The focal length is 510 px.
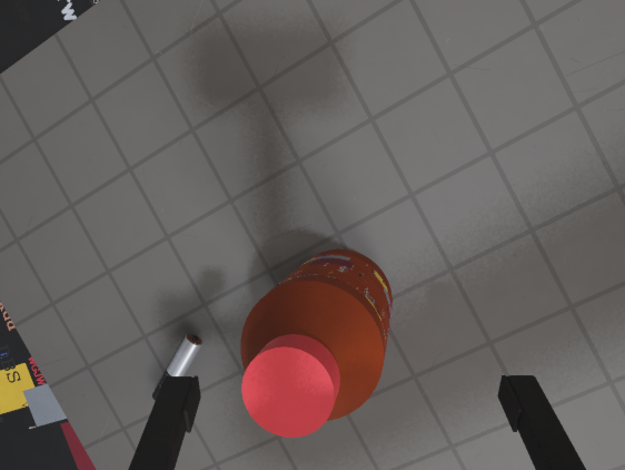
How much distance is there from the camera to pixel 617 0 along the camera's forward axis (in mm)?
237

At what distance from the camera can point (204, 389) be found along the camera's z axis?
30.1 centimetres

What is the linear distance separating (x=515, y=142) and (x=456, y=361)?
4.62 inches

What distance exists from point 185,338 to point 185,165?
97mm

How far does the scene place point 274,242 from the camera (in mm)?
282

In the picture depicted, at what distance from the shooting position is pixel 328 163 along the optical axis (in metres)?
0.271

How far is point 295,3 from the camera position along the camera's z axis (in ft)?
0.870

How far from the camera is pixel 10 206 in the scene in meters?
0.311

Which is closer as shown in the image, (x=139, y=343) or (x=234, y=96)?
(x=234, y=96)

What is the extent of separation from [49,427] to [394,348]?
0.745 feet

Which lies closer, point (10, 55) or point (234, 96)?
point (234, 96)

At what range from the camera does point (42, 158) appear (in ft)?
0.994

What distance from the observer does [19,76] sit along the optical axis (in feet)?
0.983

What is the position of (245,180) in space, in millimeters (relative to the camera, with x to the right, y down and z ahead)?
(-37, -30, 281)

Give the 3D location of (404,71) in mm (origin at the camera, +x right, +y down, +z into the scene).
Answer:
(46, -82, 259)

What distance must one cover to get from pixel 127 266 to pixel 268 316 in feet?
0.485

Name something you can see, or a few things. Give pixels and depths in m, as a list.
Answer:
- bottle (316, 343): 0.167 m
- battery (181, 360): 0.290 m
